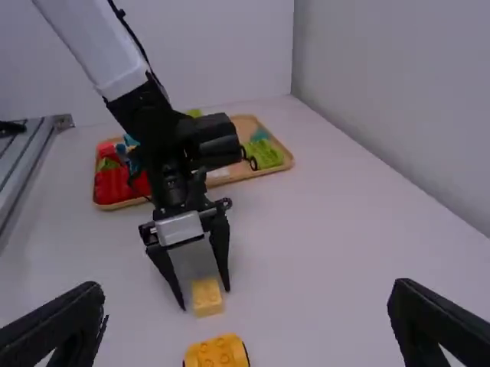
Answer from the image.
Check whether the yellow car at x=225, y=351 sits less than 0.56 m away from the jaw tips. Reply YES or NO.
YES.

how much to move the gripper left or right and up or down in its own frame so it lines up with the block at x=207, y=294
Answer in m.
left 0.046, then down 0.187

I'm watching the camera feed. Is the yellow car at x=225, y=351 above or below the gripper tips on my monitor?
Below.

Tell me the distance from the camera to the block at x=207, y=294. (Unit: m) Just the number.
0.342

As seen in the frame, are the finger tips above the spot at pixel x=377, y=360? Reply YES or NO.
YES.

